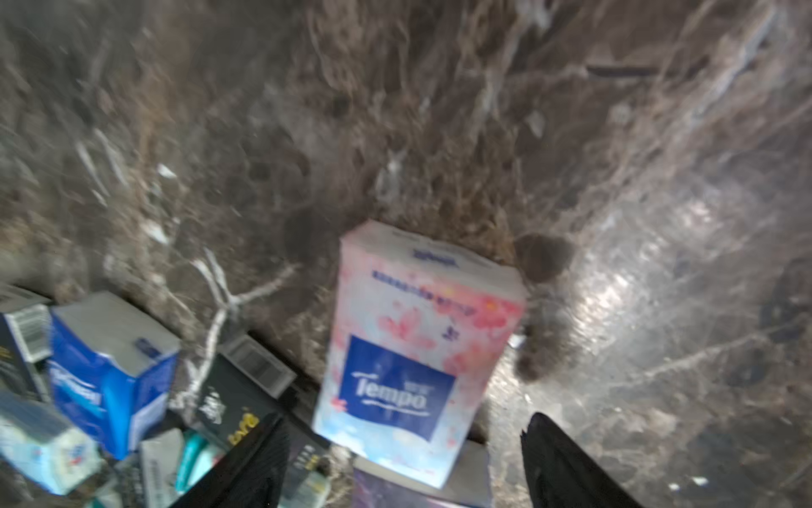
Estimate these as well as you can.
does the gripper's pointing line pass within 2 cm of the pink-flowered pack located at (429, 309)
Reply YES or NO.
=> NO
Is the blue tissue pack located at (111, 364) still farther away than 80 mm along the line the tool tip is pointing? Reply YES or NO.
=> NO
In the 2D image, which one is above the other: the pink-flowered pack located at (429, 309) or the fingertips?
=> In the 2D image, the pink-flowered pack located at (429, 309) is above the fingertips.
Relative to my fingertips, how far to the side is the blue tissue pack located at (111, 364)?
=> It comes to 13.8 cm left.
